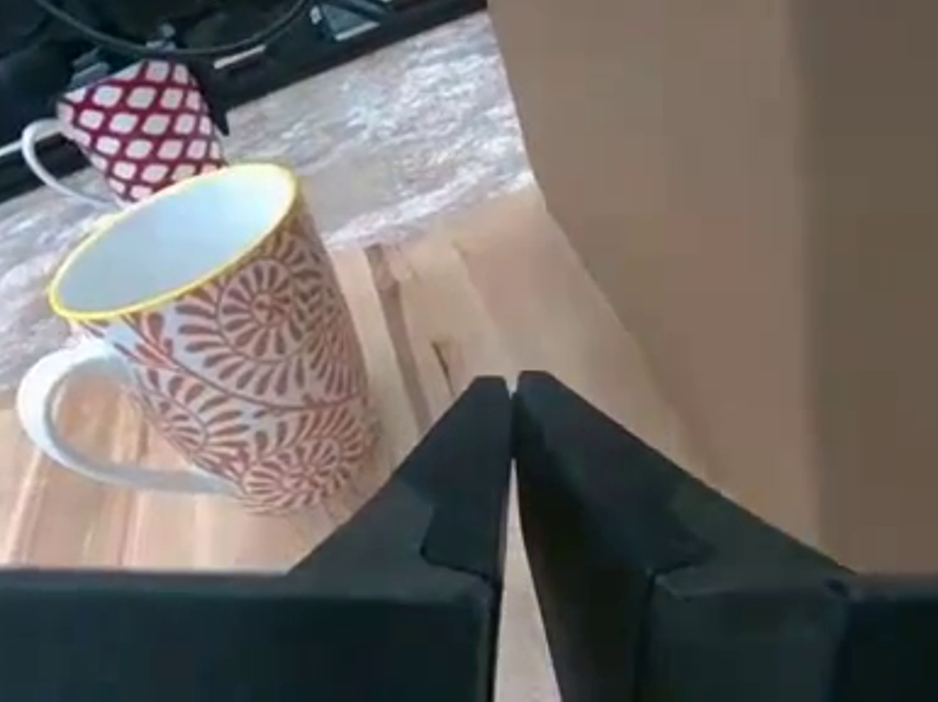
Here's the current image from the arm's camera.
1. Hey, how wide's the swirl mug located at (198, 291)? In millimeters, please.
It measures about 104 millimeters.
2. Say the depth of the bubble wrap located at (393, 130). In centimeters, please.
Estimated at 54.9 centimeters.
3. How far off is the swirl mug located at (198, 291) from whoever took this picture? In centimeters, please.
It's about 22.7 centimeters away.
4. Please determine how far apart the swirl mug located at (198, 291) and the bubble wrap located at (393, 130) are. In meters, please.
Straight line: 0.340 meters.
